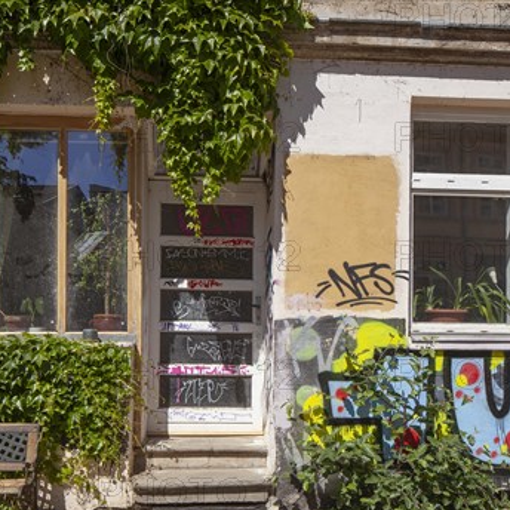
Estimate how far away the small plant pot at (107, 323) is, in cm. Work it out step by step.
Edges: (91, 322), (123, 323)
True size ≈ 27.8 cm
Apparent size = √((123 - 91)² + (323 - 322)²) = 32 px
Focal length ≈ 730 px
Distance from the camera = focal length · true size / apparent size = 730 · 27.8 / 32 = 634.2 cm
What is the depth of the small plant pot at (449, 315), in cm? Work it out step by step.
Edges: (424, 312), (468, 313)
True size ≈ 37.7 cm
Apparent size = √((468 - 424)² + (313 - 312)²) = 44 px
Distance from the camera = focal length · true size / apparent size = 730 · 37.7 / 44 = 625.5 cm
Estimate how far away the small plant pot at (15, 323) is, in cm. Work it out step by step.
Edges: (3, 323), (31, 322)
True size ≈ 23.3 cm
Apparent size = √((31 - 3)² + (323 - 322)²) = 28 px
Distance from the camera = focal length · true size / apparent size = 730 · 23.3 / 28 = 607.5 cm
